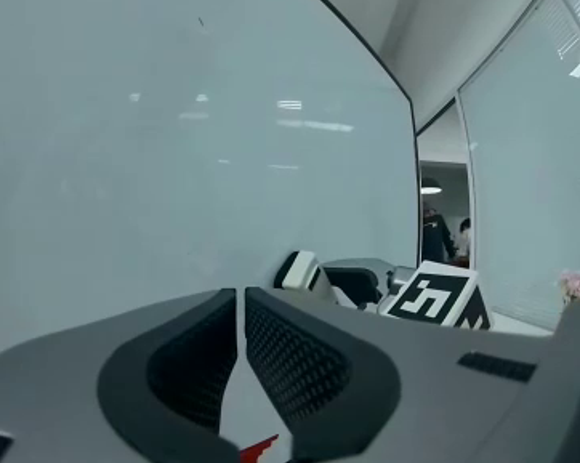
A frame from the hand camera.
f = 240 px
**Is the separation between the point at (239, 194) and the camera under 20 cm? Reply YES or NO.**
NO

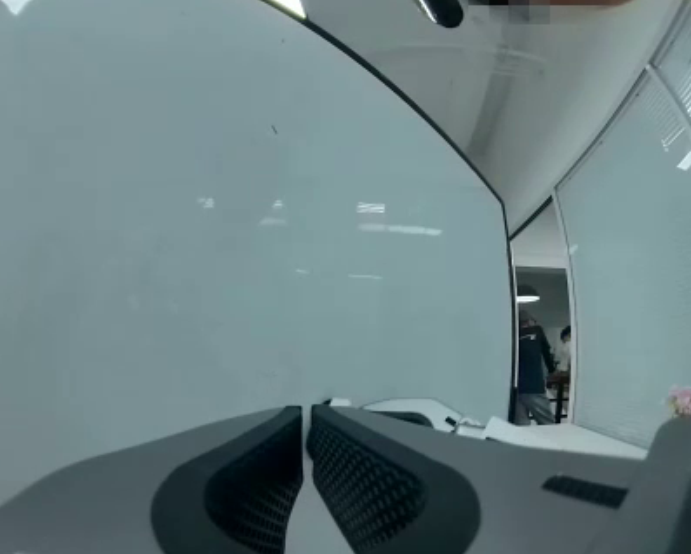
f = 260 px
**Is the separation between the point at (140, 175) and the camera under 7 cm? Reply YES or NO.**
NO

